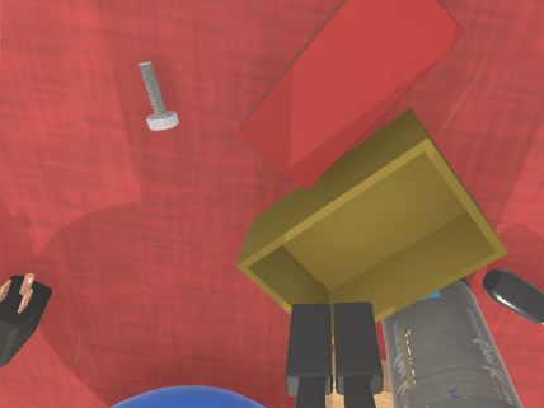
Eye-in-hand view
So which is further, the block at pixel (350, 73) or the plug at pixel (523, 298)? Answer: the plug
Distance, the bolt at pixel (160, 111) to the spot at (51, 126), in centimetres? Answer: 6.6 cm
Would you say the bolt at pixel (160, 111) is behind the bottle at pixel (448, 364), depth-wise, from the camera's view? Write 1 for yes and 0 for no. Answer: 1
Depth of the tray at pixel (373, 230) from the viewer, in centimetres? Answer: 22.3 cm
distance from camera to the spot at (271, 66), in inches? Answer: 7.4 in
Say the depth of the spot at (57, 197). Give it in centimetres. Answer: 24.6 cm
